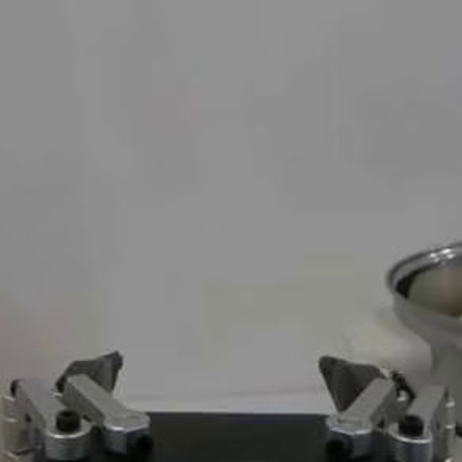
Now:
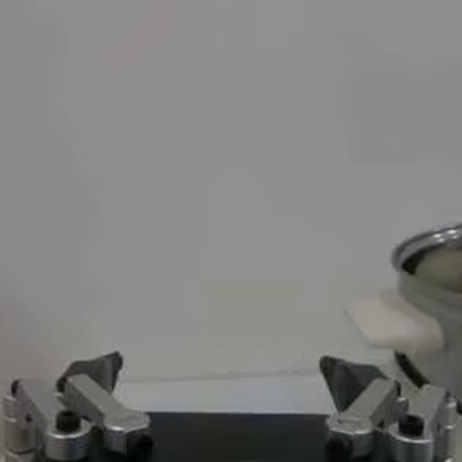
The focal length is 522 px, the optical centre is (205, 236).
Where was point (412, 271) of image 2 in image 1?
[405, 292]
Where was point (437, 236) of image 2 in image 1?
[432, 256]
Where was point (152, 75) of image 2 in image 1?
[160, 98]
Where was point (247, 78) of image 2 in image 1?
[252, 100]
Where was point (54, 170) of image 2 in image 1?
[67, 191]
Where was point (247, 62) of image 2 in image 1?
[252, 85]
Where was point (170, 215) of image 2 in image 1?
[179, 234]
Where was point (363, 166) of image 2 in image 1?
[367, 184]
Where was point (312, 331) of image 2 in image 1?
[320, 346]
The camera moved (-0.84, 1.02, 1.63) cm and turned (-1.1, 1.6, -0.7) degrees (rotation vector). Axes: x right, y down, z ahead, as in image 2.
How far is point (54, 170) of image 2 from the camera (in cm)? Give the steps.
Match in image 1: (67, 191)
Lens distortion: small
With the camera's turn undone = (67, 191) rotated by (1.1, -1.6, 0.7) degrees = (52, 179)
Parallax in y = 179 − 170 = 9 px, too small to triangulate
Depth ≈ 68.5 cm
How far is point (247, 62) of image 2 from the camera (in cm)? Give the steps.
Match in image 1: (252, 85)
Lens distortion: small
With the camera's turn undone = (252, 85) rotated by (1.1, -1.6, 0.7) degrees = (239, 75)
Parallax in y = 75 − 62 = 13 px
Pixels from centre = 75 − 236 = -161 px
Depth = (focal length × move down − pixels from centre × move ahead) ÷ parallax = (522 × 1.02 − (-161) × 1.63) ÷ 13 = (532.44 − (-262.43)) ÷ 13 = 794.87 ÷ 13 = 61.1 cm
